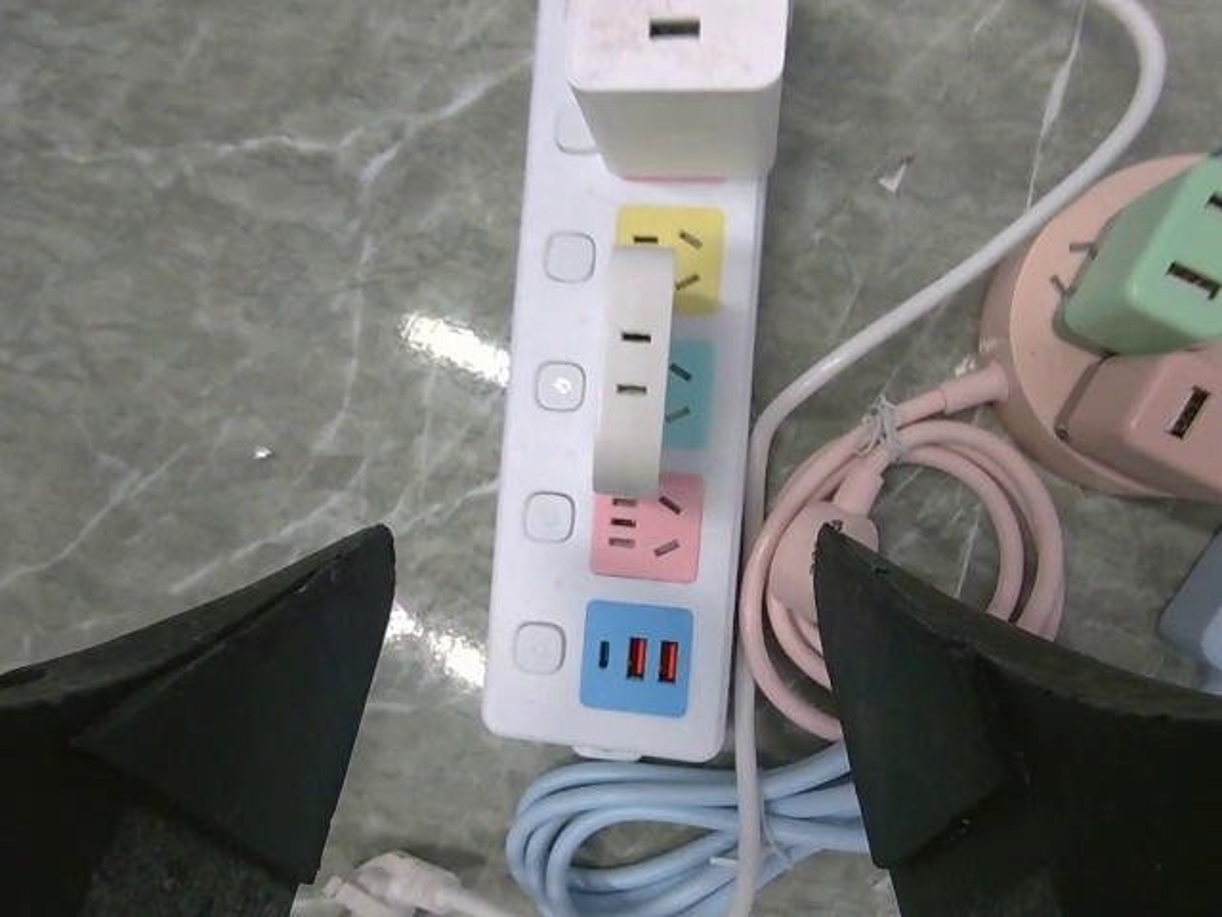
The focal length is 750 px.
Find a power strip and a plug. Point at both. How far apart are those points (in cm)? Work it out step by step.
Power strip: pixel (613, 587), depth ≈ 23.6 cm
Plug: pixel (1148, 295), depth ≈ 17.7 cm
Gap in the image plane ≈ 15.1 cm
Depth gap = 23.6 - 17.7 = 5.9 cm
Straight-line distance = √(gap in the image plane² + depth gap²) = √(15.1² + 5.9²) = 16.2 cm
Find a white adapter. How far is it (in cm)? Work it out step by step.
Location: (673, 77)
Edge pixels: (573, 89), (779, 89)
Span in the image = 779 - 573 = 206 px
True span ≈ 5.1 cm
Depth = focal length × true span / span in the image = 750 × 5.1 / 206 = 18.6 cm
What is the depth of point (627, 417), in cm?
18.0
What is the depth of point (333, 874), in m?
0.280
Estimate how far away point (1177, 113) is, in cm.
24.4
